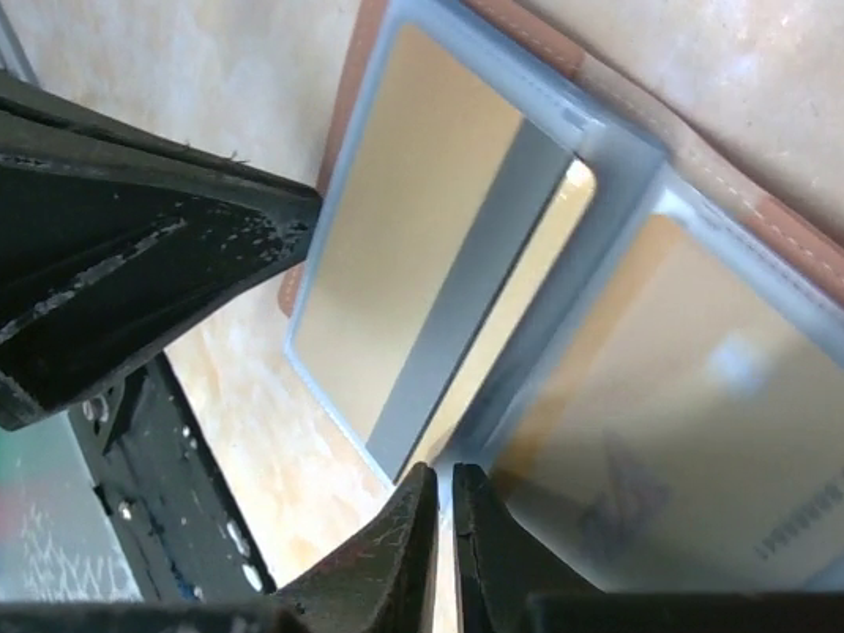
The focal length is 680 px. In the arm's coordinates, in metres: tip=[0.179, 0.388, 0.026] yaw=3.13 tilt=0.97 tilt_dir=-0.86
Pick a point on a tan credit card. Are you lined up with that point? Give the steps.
Tan credit card: pixel (709, 461)
Spot straight below the gripper: (455, 474)
Gap right in the picture ≈ 0.055 m
Gap up in the picture ≈ 0.015 m
Picture right, in the arm's axes = (cos(yaw), sin(yaw)) = (cos(3.13), sin(3.13)) = (-1.000, 0.012)
Picture up, in the arm's axes = (-sin(yaw), cos(yaw)) = (-0.012, -1.000)
Move = gap right × picture right + gap up × picture up = 0.055 × (-1.000, 0.012) + 0.015 × (-0.012, -1.000) = (-0.055, -0.014) m
Goal = tip + move = (0.179, 0.388) + (-0.055, -0.014) = (0.124, 0.374) m
Distance to move = √((-0.055)² + (-0.014)²) = 0.057 m
Lined up (within 0.02 m)? 0.057 ≥ 0.02, so no
